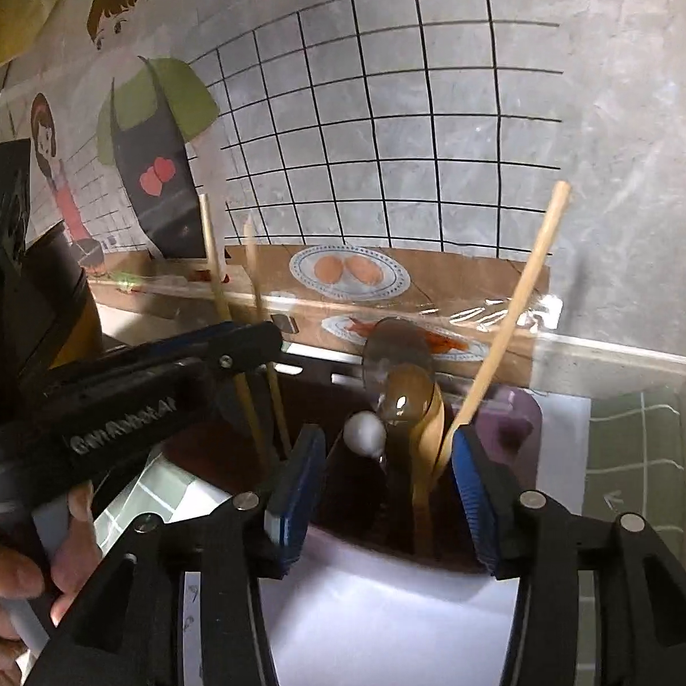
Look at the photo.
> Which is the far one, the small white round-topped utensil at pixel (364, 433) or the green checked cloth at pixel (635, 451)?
That's the green checked cloth.
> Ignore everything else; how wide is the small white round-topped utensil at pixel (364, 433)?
I'd say 2.2 cm.
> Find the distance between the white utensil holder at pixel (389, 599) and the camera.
About 18.2 cm.
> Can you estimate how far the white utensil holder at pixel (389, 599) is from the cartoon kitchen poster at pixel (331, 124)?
~32.0 cm
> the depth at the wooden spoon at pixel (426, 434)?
Somewhere near 15.8 cm.
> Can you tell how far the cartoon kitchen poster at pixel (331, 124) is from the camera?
20.9 cm or so.
